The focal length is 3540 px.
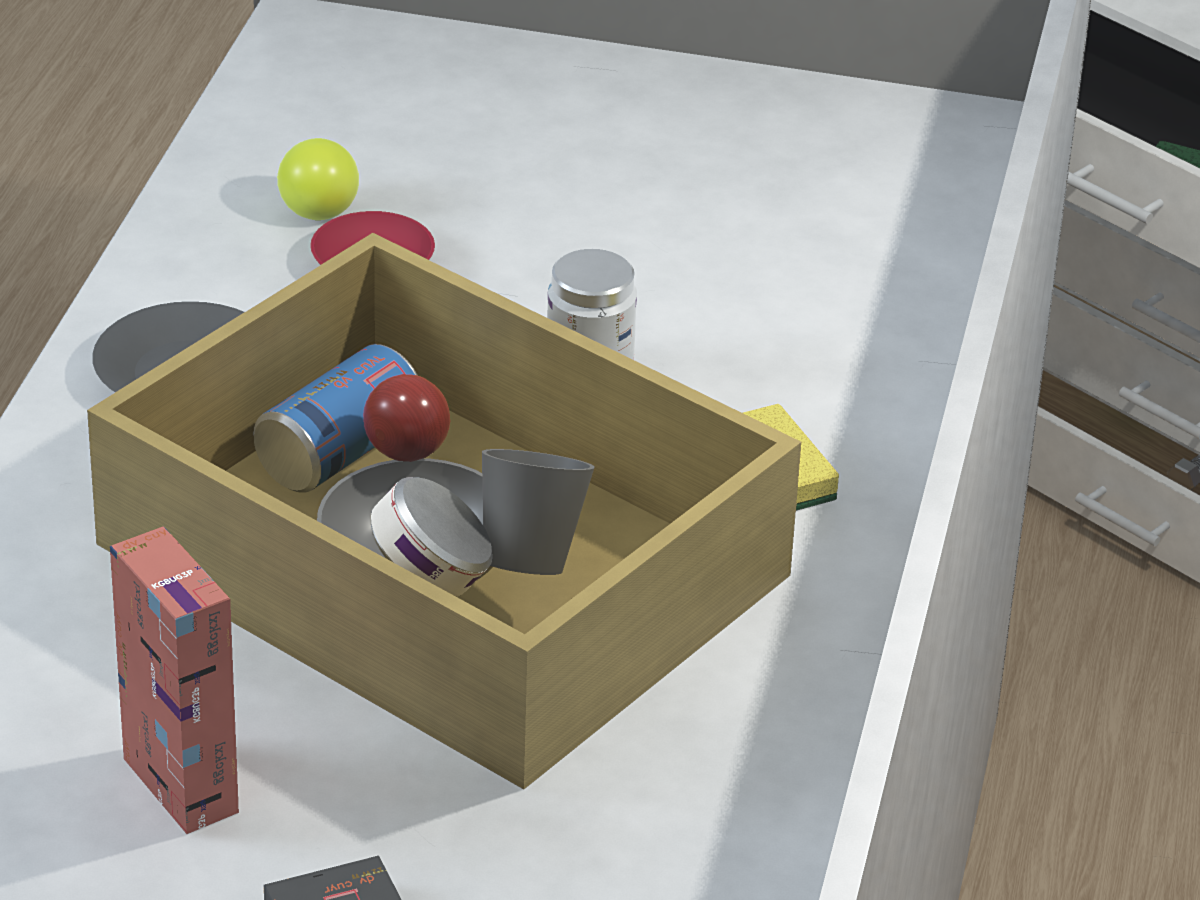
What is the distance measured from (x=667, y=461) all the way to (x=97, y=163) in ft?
6.154

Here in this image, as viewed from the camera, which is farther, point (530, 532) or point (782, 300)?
point (782, 300)

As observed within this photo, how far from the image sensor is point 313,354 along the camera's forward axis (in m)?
2.647

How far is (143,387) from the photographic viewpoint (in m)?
2.499

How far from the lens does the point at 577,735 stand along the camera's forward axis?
2382 millimetres

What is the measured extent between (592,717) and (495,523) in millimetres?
152

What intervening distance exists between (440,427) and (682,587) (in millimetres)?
235

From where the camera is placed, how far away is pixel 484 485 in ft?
8.006

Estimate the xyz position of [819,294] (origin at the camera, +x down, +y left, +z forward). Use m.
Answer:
(-0.124, -0.176, 2.832)

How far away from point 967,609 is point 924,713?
0.331m

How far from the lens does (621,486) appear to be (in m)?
2.598

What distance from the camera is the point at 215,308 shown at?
9.048 ft

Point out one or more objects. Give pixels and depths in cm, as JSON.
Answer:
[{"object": "cup", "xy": [532, 508], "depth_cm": 241.8}]

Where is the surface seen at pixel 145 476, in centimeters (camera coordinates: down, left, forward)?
(1.8, 31.7, 246.7)

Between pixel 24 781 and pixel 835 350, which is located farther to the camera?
pixel 835 350

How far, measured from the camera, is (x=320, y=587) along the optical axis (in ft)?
7.856

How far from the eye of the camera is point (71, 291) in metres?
4.055

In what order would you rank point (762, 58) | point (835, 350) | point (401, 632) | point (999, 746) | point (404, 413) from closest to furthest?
point (401, 632) → point (404, 413) → point (835, 350) → point (762, 58) → point (999, 746)
